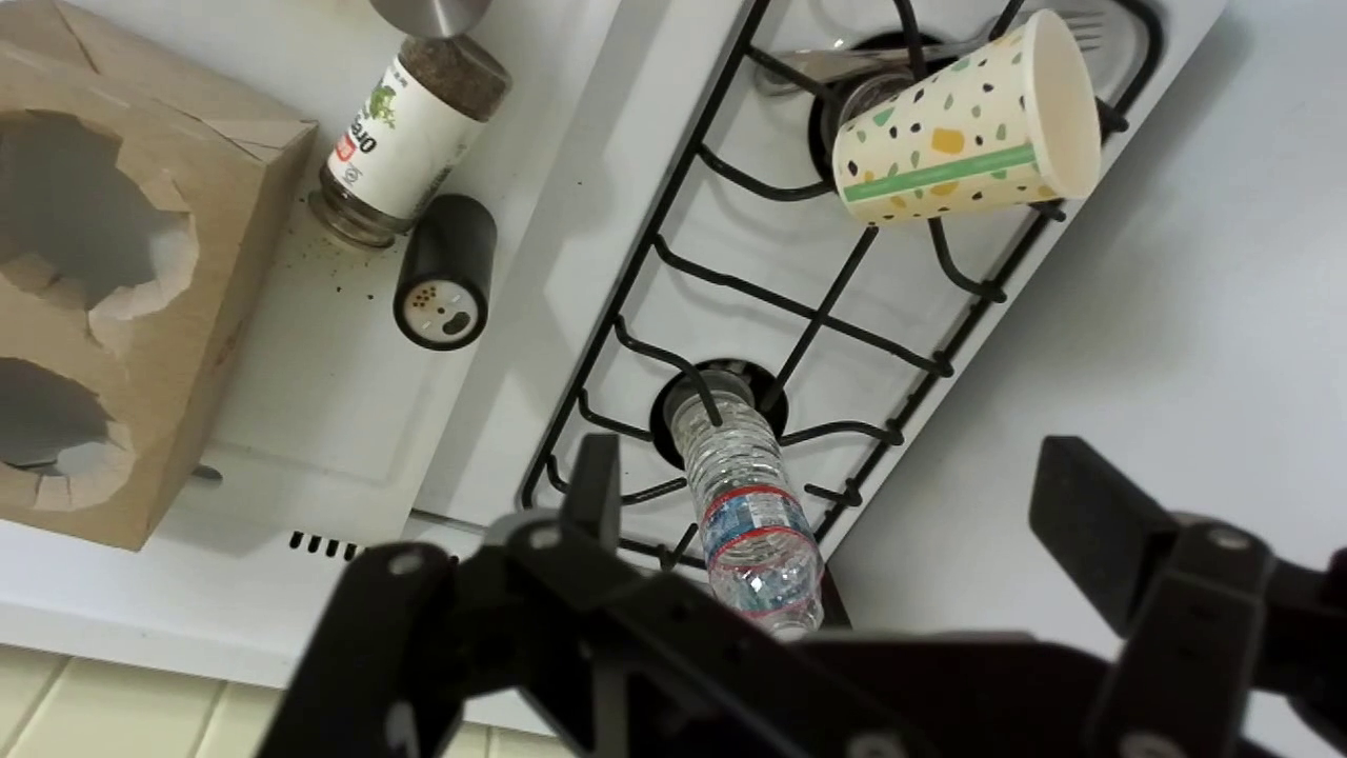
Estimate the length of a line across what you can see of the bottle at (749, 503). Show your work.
True span: about 5.8 cm
Edges: (699, 523), (791, 488)
Apparent span = sqrt((791 - 699)^2 + (523 - 488)^2) = 98 px
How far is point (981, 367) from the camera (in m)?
0.581
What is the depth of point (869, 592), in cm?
64.0
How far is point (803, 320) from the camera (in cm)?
50.5
